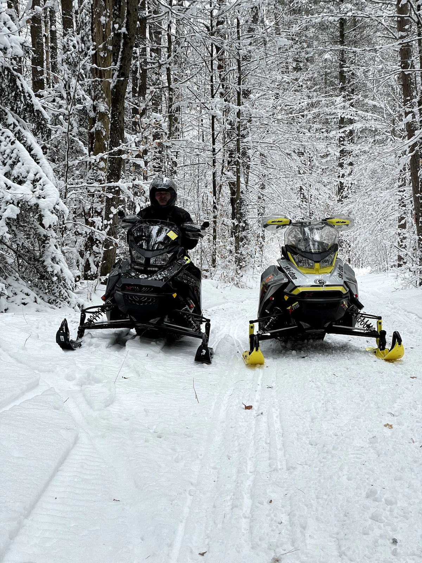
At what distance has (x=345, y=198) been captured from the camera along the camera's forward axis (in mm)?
17266

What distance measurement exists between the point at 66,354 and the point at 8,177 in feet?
9.76

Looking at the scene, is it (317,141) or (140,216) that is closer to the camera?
(140,216)

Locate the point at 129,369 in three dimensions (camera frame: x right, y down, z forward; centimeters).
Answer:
(-76, 82, 371)

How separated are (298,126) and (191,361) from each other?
11.9 metres

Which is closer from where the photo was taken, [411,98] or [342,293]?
[342,293]

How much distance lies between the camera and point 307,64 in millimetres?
15094

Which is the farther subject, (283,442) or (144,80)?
(144,80)

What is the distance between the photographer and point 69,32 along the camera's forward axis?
26.0 feet

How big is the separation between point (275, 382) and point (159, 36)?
13057 millimetres

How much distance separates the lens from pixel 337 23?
17.9 m

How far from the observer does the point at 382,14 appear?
10.1m

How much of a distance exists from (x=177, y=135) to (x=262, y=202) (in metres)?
4.53

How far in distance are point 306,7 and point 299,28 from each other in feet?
20.2

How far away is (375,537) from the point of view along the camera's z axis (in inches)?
65.1

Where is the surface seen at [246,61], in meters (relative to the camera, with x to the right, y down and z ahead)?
(1.11, -6.91, 12.50)

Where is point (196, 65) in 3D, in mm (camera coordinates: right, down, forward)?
(-439, -6656, 12242)

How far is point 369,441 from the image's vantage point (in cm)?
243

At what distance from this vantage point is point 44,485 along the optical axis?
6.27ft

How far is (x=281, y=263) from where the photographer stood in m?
4.93

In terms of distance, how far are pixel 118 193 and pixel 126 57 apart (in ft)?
8.18

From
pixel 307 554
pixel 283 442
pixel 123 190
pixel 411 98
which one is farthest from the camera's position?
pixel 411 98

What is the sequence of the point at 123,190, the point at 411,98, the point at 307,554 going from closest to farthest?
the point at 307,554 < the point at 123,190 < the point at 411,98
